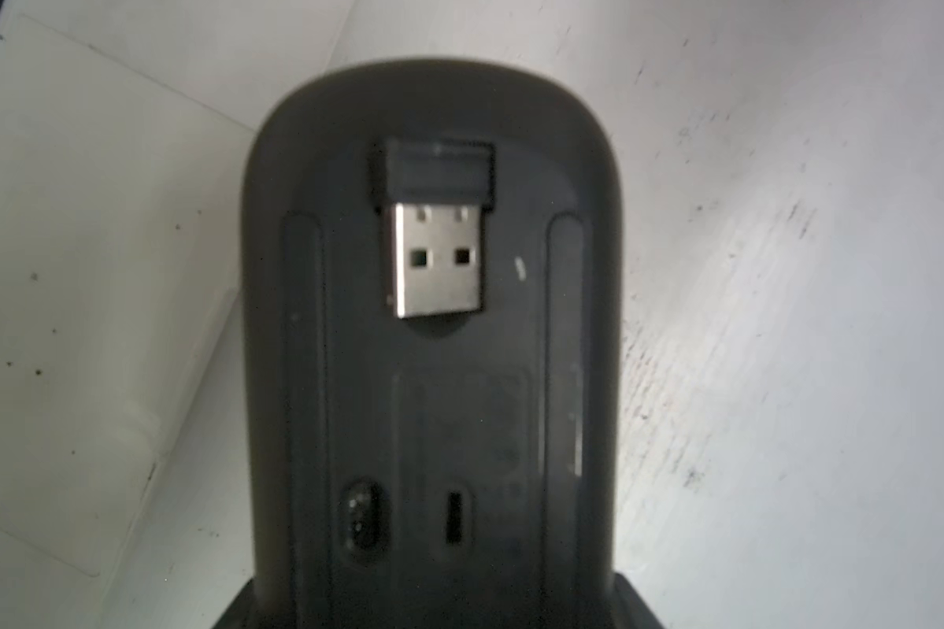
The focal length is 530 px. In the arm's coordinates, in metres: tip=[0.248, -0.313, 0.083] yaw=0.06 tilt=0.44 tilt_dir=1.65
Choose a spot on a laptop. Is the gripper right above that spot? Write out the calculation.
Laptop: pixel (9, 27)
Spot straight below the gripper: (446, 598)
Error right in the image ≈ -0.126 m
Error up in the image ≈ 0.123 m
Image right, in the arm's axes = (cos(yaw), sin(yaw)) = (cos(0.06), sin(0.06)) = (0.998, 0.060)
Image up, in the arm's axes = (-sin(yaw), cos(yaw)) = (-0.060, 0.998)
Move = error right × image right + error up × image up = -0.126 × (0.998, 0.060) + 0.123 × (-0.060, 0.998) = (-0.133, 0.115) m
New position = tip + move = (0.248, -0.313) + (-0.133, 0.115) = (0.115, -0.198) m
Distance to move = √((-0.133)² + 0.115²) = 0.176 m
Lined up (within 0.02 m)? 0.176 ≥ 0.02, so no
